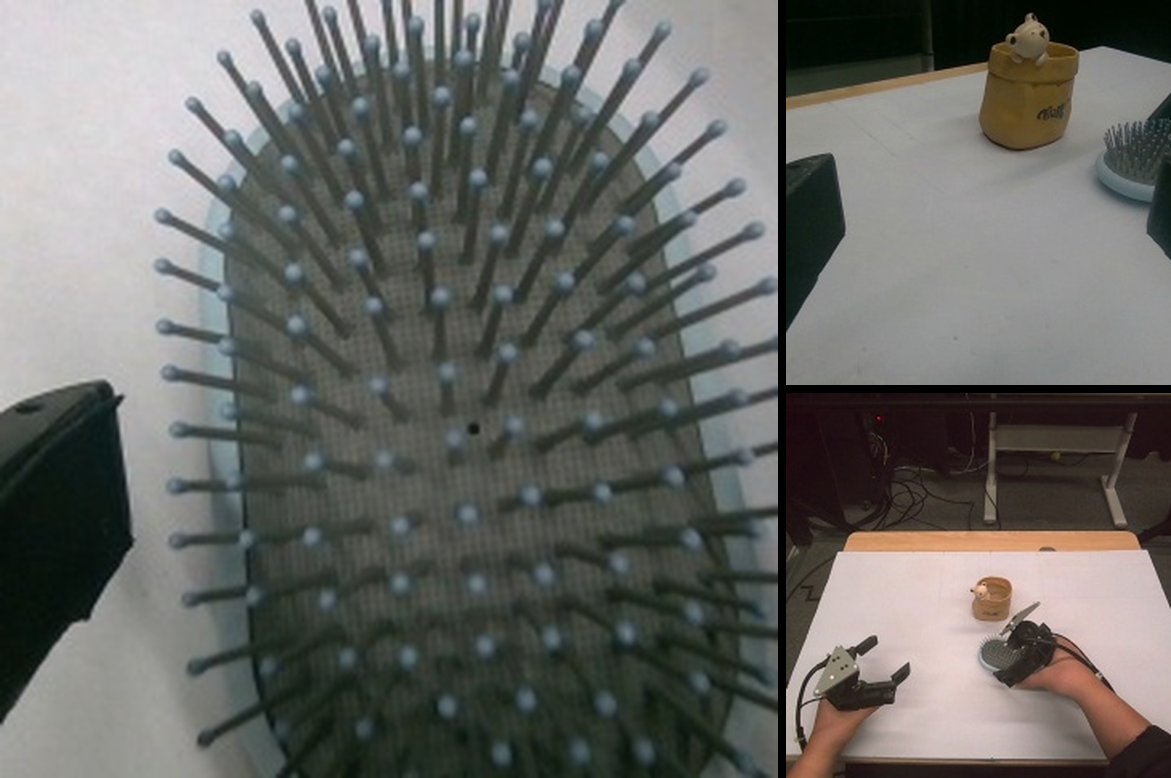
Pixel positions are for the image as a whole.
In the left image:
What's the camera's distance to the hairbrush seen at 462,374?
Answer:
About 84 mm.
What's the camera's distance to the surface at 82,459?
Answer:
About 80 mm.
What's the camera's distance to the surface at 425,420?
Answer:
About 84 mm.
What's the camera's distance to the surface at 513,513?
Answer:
About 81 mm.
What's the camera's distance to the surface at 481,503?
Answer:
About 81 mm.
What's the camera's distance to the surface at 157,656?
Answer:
About 110 mm.
